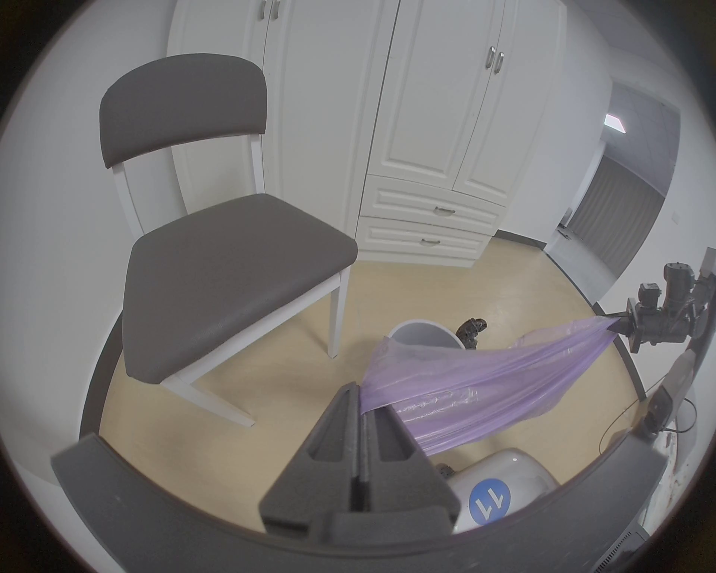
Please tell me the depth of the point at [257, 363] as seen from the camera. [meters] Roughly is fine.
0.57 m
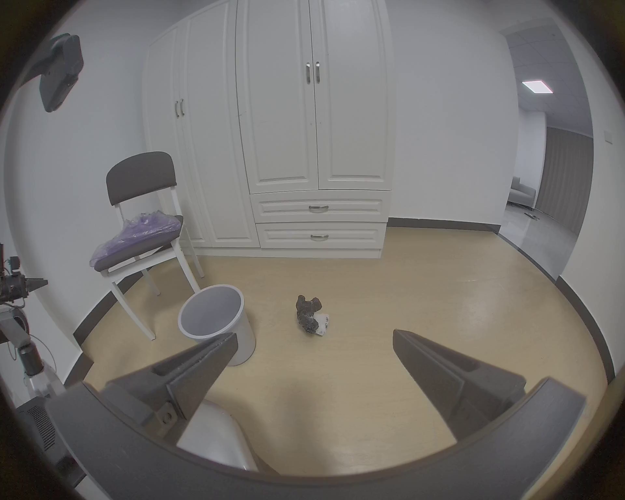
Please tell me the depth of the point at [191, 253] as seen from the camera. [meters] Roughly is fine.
0.89 m
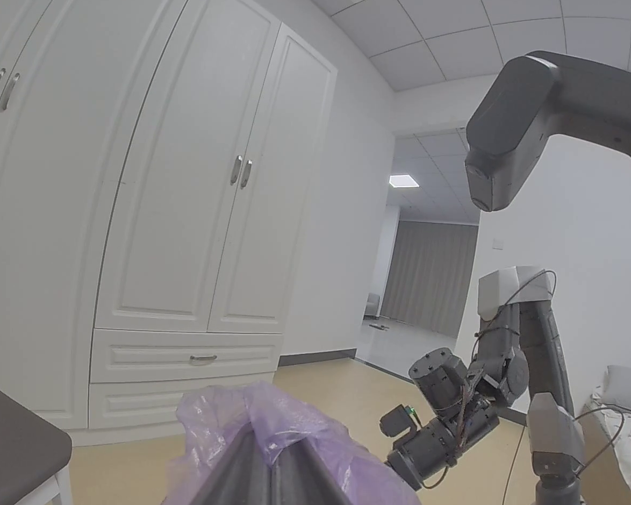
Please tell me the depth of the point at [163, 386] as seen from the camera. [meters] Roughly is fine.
0.81 m
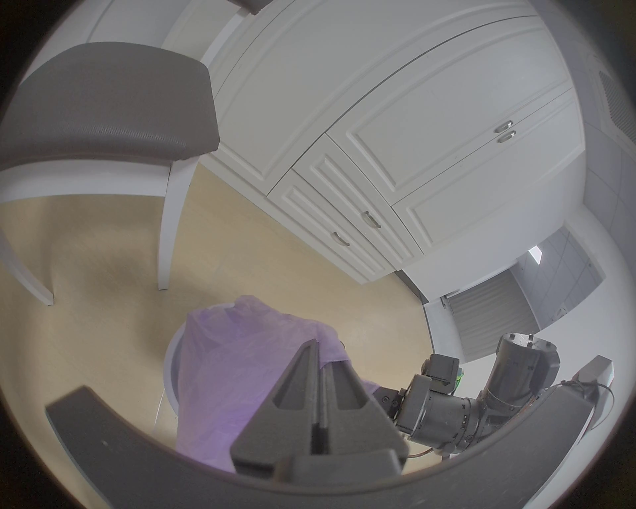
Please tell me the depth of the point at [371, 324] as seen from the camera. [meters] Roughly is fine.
0.99 m
